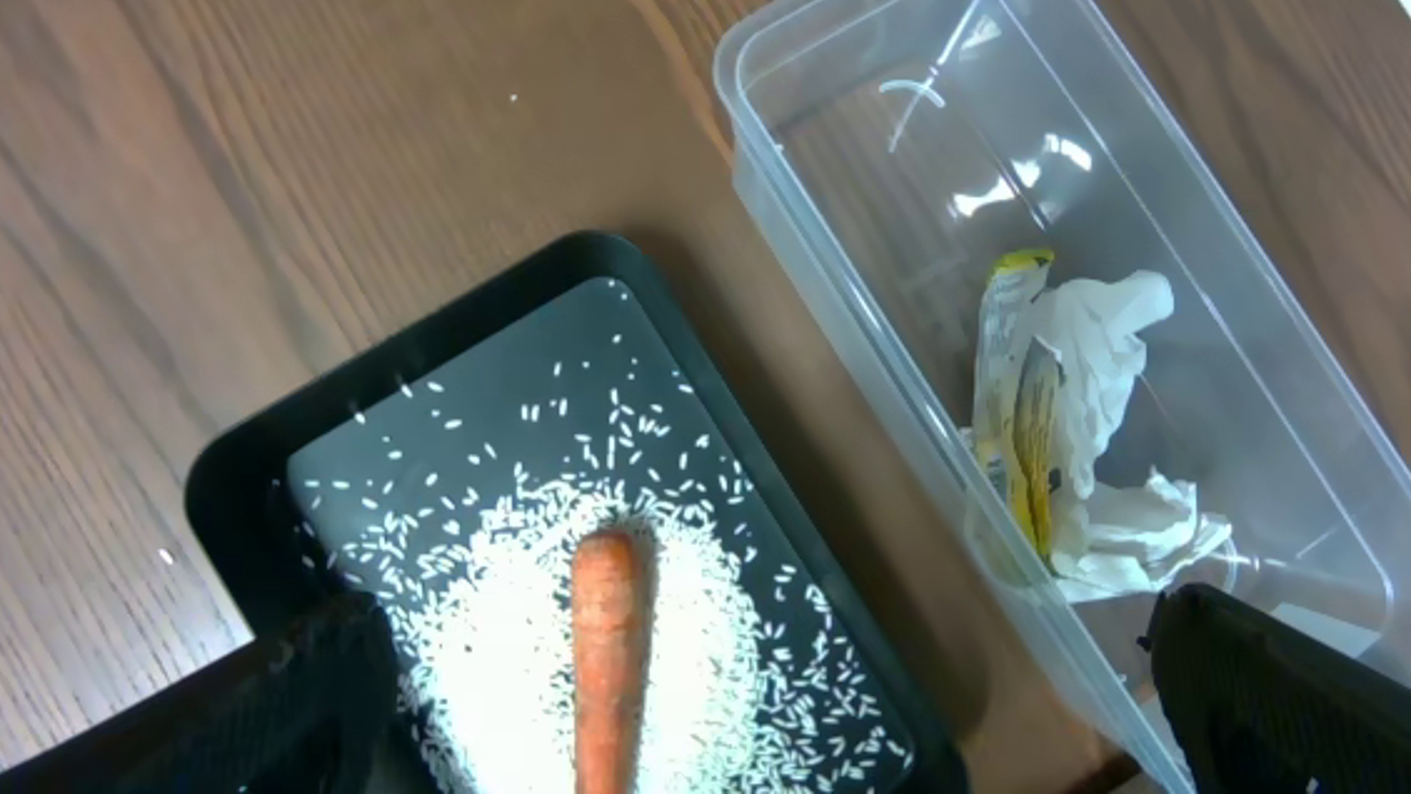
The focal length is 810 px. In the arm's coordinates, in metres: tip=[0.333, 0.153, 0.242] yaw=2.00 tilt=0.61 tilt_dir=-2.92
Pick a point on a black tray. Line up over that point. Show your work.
Black tray: pixel (248, 505)
Where the gripper would land: (675, 508)
Error right in the picture ≈ -0.167 m
Error up in the picture ≈ 0.001 m
Picture right, in the arm's axes = (cos(yaw), sin(yaw)) = (cos(2.00), sin(2.00)) = (-0.416, 0.909)
Picture up, in the arm's axes = (-sin(yaw), cos(yaw)) = (-0.909, -0.416)
Move = error right × picture right + error up × picture up = -0.167 × (-0.416, 0.909) + 0.001 × (-0.909, -0.416) = (0.069, -0.152) m
Goal = tip + move = (0.333, 0.153) + (0.069, -0.152) = (0.402, 0.001) m
Distance to move = √(0.069² + (-0.152)²) = 0.167 m
Lined up before moving (within 0.02 m)? 0.167 ≥ 0.02, so no
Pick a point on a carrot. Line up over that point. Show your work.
Carrot: pixel (608, 590)
Where the gripper would land: (675, 508)
Error right in the picture ≈ -0.026 m
Error up in the picture ≈ -0.030 m
Picture right, in the arm's axes = (cos(yaw), sin(yaw)) = (cos(2.00), sin(2.00)) = (-0.416, 0.909)
Picture up, in the arm's axes = (-sin(yaw), cos(yaw)) = (-0.909, -0.416)
Move = error right × picture right + error up × picture up = -0.026 × (-0.416, 0.909) + (-0.030) × (-0.909, -0.416) = (0.038, -0.011) m
Goal = tip + move = (0.333, 0.153) + (0.038, -0.011) = (0.371, 0.142) m
Distance to move = √(0.038² + (-0.011)²) = 0.040 m
Lined up before moving (within 0.02 m)? 0.040 ≥ 0.02, so no
